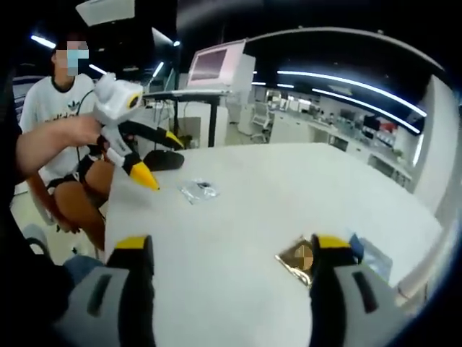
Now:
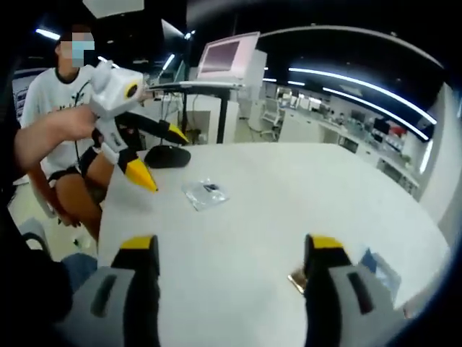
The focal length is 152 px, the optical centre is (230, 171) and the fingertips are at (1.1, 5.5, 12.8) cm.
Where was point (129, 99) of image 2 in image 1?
[131, 109]
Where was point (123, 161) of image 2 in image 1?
[127, 165]
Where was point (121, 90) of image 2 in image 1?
[125, 101]
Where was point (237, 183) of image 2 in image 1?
[229, 183]
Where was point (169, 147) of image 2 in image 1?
[163, 152]
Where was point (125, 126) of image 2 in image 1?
[125, 133]
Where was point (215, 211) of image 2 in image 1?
[209, 208]
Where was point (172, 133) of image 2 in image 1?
[169, 139]
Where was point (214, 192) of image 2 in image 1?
[206, 188]
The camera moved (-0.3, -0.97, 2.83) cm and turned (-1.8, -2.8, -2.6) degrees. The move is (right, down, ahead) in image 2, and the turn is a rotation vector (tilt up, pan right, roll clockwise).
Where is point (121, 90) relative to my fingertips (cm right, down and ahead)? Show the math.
Same point in image 1: (125, 101)
Lens distortion: too large to triangulate
Depth ~ 13.8 cm
Right of the camera ~ -14.2 cm
Down from the camera ~ -10.6 cm
From the fingertips = (right, down, depth) - fingertips = (-14.2, -10.6, 13.8) - (1.1, 5.5, 12.8) = (-15.3, -16.1, 1.0) cm
If I closed now, would that point be between the fingertips? no
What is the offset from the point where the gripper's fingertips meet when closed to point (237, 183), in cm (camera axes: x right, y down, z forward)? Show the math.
Same point in image 1: (229, 183)
Lens distortion: small
Corrected for the turn = (229, 183) rotated by (1.8, 2.8, 2.6) degrees = (236, 178)
Shift in y = 178 - 183 = -5 px, too small to triangulate
Depth ~ 27.7 cm
Right of the camera = (x - centre x) * depth / focal length = (237 - 230) * 27.7 / 152 = 1.3 cm
Down from the camera = (y - centre y) * depth / focal length = (183 - 171) * 27.7 / 152 = 2.2 cm
From the fingertips = (right, down, depth) - fingertips = (1.3, 2.2, 27.7) - (1.1, 5.5, 12.8) = (0.2, -3.3, 14.9) cm
If I closed now, would that point be between the fingertips? no
